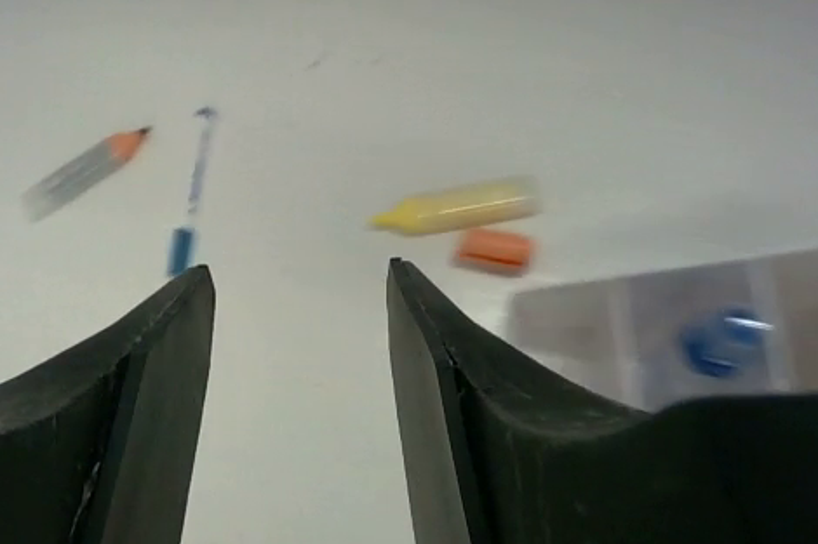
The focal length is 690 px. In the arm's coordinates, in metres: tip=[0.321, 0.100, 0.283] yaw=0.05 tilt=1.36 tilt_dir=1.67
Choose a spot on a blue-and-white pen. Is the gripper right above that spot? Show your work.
Blue-and-white pen: at (183, 244)
Spot straight below the gripper: (424, 438)
Offset right in the image ~ -0.149 m
Offset up in the image ~ 0.127 m
Image right, in the arm's axes = (cos(yaw), sin(yaw)) = (cos(0.05), sin(0.05)) = (0.999, 0.050)
Image up, in the arm's axes = (-sin(yaw), cos(yaw)) = (-0.050, 0.999)
Move = offset right * image right + offset up * image up = -0.149 * (0.999, 0.050) + 0.127 * (-0.050, 0.999) = (-0.155, 0.119) m
New position = tip + move = (0.321, 0.100) + (-0.155, 0.119) = (0.166, 0.219) m
Distance to move = sqrt((-0.155)**2 + 0.119**2) = 0.195 m
Lined up (within 0.02 m)? 0.195 >= 0.02, so no
